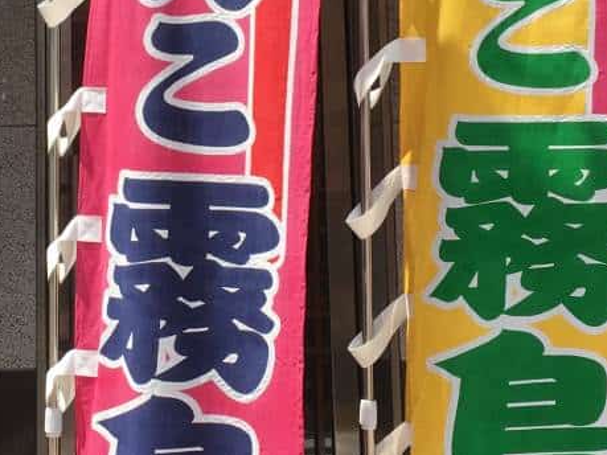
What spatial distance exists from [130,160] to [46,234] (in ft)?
8.24

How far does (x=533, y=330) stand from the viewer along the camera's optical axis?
608cm

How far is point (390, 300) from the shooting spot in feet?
27.8

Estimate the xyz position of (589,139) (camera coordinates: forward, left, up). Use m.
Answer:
(6.08, -1.20, 0.38)

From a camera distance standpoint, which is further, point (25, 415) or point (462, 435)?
point (25, 415)

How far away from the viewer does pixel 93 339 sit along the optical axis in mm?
5773

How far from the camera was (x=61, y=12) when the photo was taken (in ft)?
19.4

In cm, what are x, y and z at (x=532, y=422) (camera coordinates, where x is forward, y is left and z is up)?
(609, -95, -81)

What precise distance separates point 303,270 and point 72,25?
2.95 meters

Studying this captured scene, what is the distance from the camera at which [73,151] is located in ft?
26.2

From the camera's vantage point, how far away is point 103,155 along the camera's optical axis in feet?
18.8

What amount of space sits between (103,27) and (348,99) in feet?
8.93

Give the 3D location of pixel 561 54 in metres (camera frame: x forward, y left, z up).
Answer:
(6.06, -1.09, 0.73)

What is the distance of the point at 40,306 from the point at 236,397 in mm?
2536

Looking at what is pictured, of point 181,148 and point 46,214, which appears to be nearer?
point 181,148

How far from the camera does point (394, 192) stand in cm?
611

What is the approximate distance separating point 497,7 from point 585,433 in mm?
1826

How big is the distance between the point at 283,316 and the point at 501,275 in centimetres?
101

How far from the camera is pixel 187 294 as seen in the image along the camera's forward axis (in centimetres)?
562

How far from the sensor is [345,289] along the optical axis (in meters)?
8.25

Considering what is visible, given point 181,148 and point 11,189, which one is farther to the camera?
point 11,189
